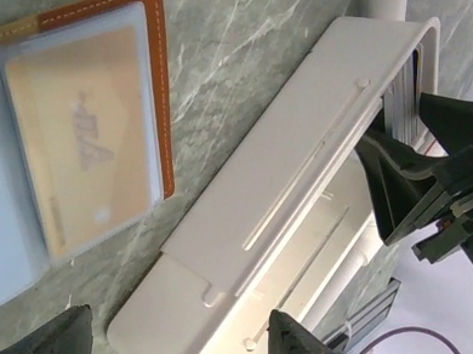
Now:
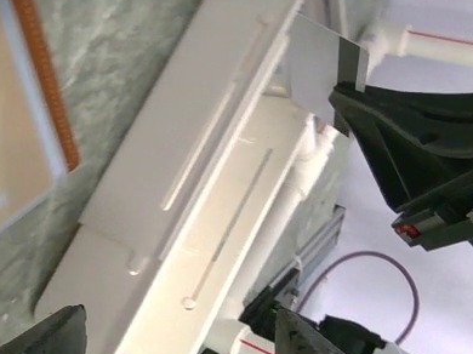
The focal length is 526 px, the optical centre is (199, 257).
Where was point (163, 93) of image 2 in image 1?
[256, 141]
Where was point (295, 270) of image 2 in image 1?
[344, 336]
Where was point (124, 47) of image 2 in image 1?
[230, 94]
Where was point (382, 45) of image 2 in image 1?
hidden
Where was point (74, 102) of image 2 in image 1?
[179, 137]
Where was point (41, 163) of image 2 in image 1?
[144, 186]
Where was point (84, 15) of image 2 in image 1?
[202, 60]
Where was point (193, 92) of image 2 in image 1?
[286, 143]
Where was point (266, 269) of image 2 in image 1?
[317, 329]
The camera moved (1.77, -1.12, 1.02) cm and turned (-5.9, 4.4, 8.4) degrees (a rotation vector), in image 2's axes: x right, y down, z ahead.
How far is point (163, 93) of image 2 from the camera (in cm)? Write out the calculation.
Match in image 1: (256, 141)
Lens distortion: small
Without the rotation = (256, 141) rotated by (5.9, -4.4, -8.4) degrees = (195, 79)
Parallax in x = 195 - 163 = 32 px
Pixels from centre = 195 - 199 = -4 px
Depth = (focal length · move right - pixels from centre · move ahead) / parallax = (526 · 1.77 - (-4) · 1.02) / 32 = (931.02 - (-4.08)) / 32 = 935.1 / 32 = 29.2 cm
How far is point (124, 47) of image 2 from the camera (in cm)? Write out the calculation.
Match in image 1: (230, 94)
Lens distortion: small
Without the rotation = (230, 94) rotated by (5.9, -4.4, -8.4) degrees = (161, 33)
Parallax in x = 161 - 124 = 37 px
Pixels from centre = 161 - 199 = -38 px
Depth = (focal length · move right - pixels from centre · move ahead) / parallax = (526 · 1.77 - (-38) · 1.02) / 37 = (931.02 - (-38.76)) / 37 = 969.78 / 37 = 26.2 cm
